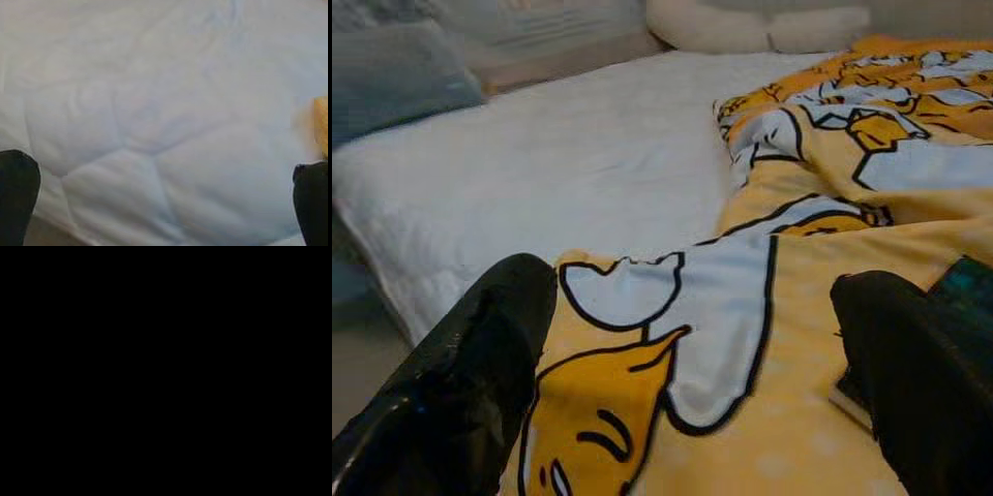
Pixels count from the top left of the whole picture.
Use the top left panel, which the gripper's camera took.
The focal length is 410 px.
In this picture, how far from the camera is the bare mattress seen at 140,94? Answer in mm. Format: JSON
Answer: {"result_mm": 452}
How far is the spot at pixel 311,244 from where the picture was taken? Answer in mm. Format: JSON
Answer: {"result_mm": 94}
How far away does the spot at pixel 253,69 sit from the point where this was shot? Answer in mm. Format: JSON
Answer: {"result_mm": 459}
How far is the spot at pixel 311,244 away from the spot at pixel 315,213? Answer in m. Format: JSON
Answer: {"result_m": 0.008}
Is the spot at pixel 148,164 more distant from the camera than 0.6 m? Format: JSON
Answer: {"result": false}
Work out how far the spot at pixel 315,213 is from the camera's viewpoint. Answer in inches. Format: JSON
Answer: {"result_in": 3.6}
